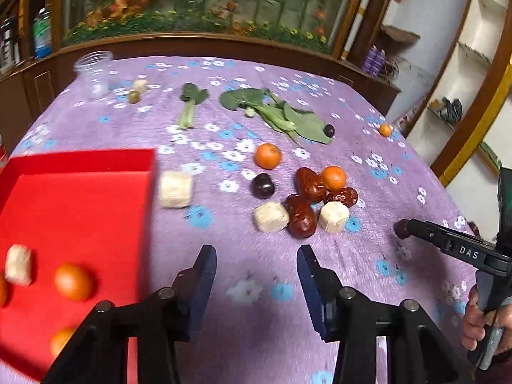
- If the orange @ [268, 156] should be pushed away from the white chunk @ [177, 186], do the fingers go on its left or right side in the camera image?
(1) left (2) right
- 1
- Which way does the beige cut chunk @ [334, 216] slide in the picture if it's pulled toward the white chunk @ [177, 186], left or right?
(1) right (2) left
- 2
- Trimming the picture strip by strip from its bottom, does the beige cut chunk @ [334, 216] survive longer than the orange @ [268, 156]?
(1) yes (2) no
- 2
